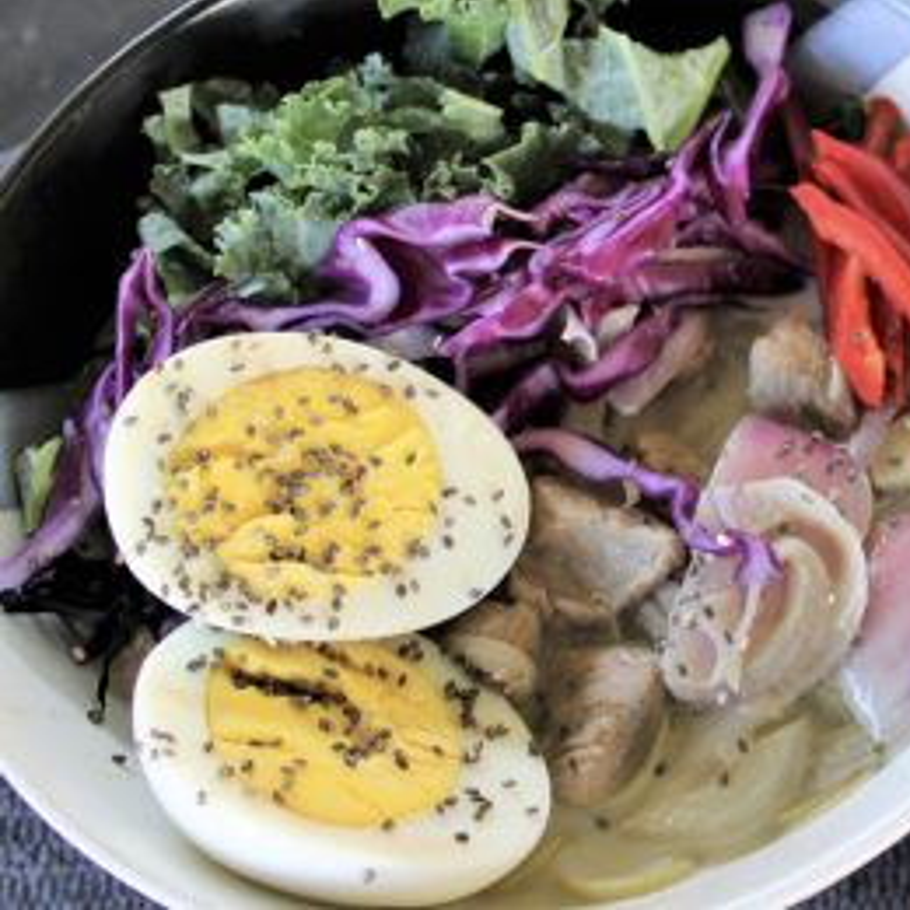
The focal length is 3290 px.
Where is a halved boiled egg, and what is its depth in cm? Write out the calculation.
Position in the image: (309, 491)
Edge pixels: (106, 460), (526, 523)
Size in the image = sqrt((526 - 106)**2 + (523 - 460)**2) = 425 px
Real size ~ 5.6 cm
Depth = focal length * real size / size in the image = 3290 * 5.6 / 425 = 43.4 cm
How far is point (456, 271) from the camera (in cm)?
45.4
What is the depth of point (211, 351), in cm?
43.7
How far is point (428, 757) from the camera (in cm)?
42.5
